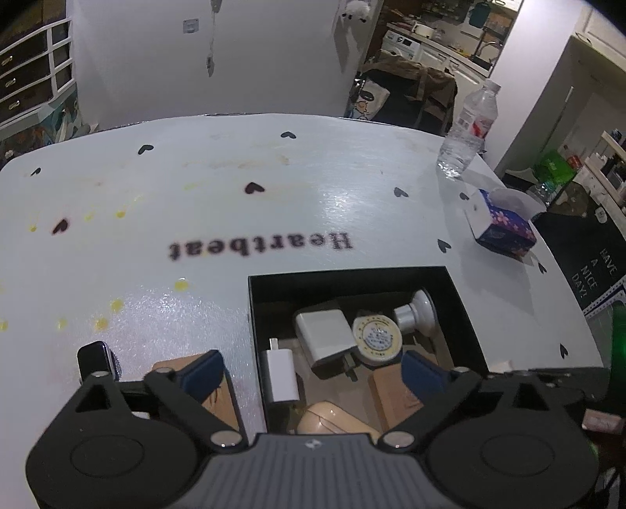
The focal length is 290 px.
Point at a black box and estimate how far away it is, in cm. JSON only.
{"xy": [348, 272], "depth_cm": 25.6}
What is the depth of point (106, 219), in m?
0.31
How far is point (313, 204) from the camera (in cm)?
39.2
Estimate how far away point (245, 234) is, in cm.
34.2
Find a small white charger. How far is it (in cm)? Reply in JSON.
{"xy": [281, 375], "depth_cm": 21.6}
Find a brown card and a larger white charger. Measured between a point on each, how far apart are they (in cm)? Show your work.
Brown card: pixel (392, 392), depth ≈ 25.2 cm
Larger white charger: pixel (323, 334), depth ≈ 25.8 cm
Offset across the image ≈ 8.5 cm
Depth offset = 25.8 - 25.2 = 0.6 cm
Straight-line distance = sqrt(offset across the image^2 + depth offset^2) = sqrt(8.5^2 + 0.6^2) = 8.5 cm
